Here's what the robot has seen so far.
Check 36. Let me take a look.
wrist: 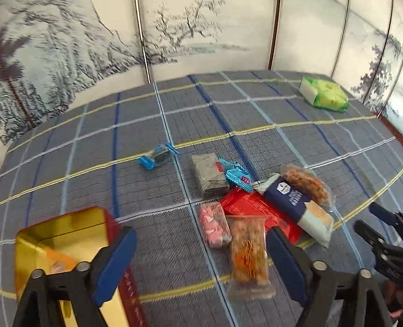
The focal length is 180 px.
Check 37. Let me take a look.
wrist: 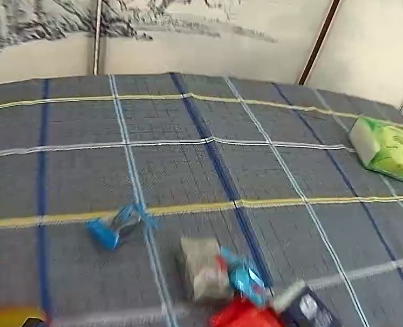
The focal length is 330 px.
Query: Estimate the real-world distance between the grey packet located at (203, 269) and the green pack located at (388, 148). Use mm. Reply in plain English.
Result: A straight line from the grey packet located at (203, 269) to the green pack located at (388, 148) would be 400 mm long.
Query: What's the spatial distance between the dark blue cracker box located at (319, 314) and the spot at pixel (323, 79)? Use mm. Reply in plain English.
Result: A string stretched from the dark blue cracker box located at (319, 314) to the spot at pixel (323, 79) would measure 692 mm.
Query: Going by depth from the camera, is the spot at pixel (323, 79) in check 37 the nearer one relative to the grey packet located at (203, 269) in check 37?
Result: No.
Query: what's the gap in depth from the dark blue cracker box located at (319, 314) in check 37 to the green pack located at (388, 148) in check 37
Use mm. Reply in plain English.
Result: The green pack located at (388, 148) in check 37 sits deeper in the scene than the dark blue cracker box located at (319, 314) in check 37, by 219 mm.
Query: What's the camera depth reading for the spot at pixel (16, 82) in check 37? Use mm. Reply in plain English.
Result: The camera depth at the spot at pixel (16, 82) in check 37 is 463 mm.
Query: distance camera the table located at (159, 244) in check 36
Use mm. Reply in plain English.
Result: The depth of the table located at (159, 244) in check 36 is 203 mm.
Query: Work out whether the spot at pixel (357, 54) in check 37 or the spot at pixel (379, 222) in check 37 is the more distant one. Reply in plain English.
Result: Of the pair the spot at pixel (357, 54) in check 37 and the spot at pixel (379, 222) in check 37, the one farther out is the spot at pixel (357, 54) in check 37.
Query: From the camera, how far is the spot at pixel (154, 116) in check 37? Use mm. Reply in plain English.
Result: The spot at pixel (154, 116) in check 37 appears at a camera distance of 460 mm.
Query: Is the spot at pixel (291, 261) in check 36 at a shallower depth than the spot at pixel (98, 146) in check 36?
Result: Yes.
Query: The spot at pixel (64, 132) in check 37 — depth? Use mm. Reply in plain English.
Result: The spot at pixel (64, 132) in check 37 appears at a camera distance of 397 mm.
